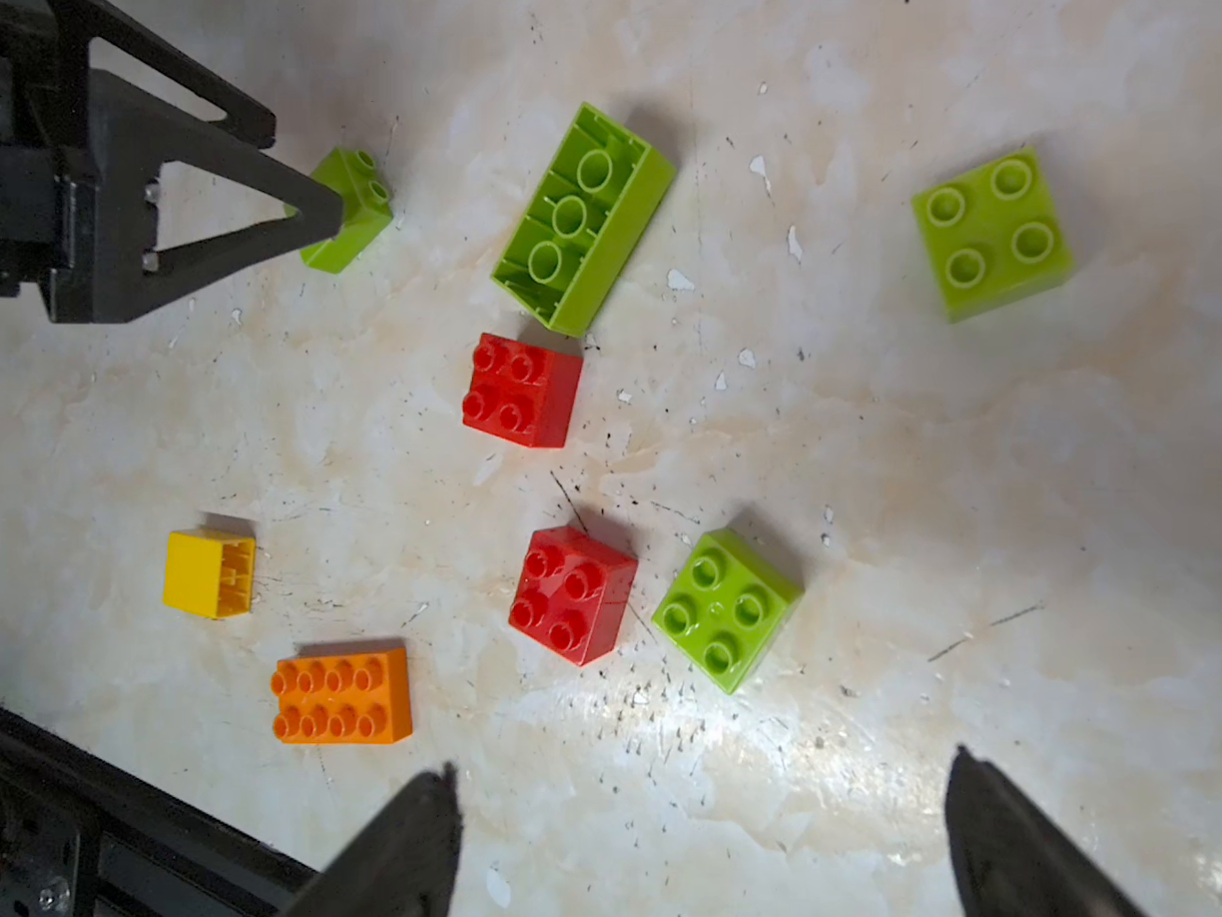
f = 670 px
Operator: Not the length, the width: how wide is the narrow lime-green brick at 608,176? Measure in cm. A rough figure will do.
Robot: My estimate is 4 cm.
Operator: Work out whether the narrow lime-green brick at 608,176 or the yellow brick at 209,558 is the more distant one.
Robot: Farther: the yellow brick
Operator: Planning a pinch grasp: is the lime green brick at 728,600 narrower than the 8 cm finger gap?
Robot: yep
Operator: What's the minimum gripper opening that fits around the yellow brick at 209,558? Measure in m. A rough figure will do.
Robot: I'd estimate 0.04 m.
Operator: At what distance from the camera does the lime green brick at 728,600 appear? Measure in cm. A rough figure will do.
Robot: 20 cm.
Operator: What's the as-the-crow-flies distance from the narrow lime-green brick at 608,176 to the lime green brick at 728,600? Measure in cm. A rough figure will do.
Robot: Approximately 14 cm.
